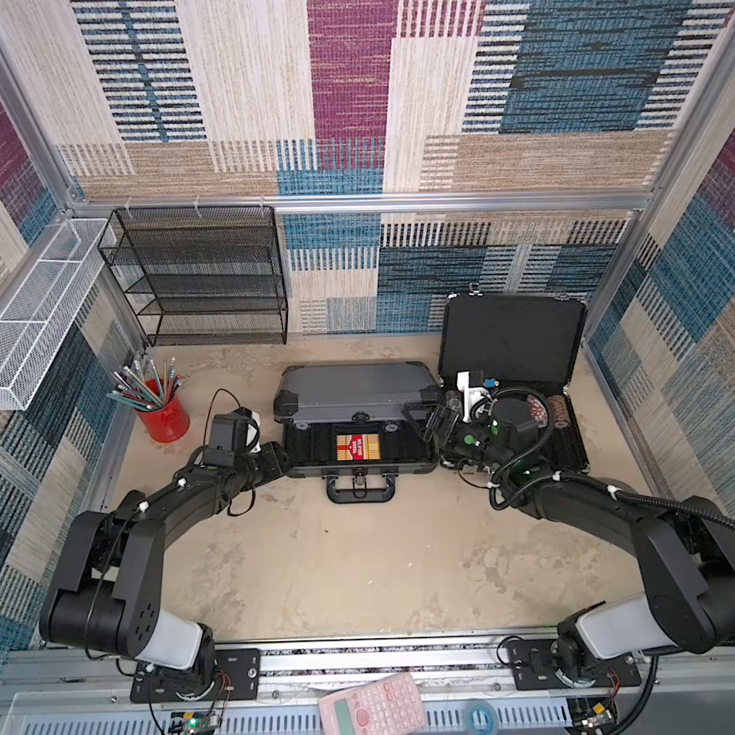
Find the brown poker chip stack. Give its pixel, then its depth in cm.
(559, 418), 101.3 cm
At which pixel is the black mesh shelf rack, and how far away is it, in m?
(192, 275), 1.121 m
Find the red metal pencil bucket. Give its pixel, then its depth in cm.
(169, 422), 97.9 cm
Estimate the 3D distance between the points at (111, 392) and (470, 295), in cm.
76.5
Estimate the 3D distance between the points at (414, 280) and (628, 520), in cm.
76.7
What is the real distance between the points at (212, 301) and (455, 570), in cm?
83.4
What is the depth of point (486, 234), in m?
1.054
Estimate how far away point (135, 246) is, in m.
1.007
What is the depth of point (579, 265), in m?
1.116
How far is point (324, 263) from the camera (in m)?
1.107
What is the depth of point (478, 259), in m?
1.106
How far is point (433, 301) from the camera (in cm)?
119.3
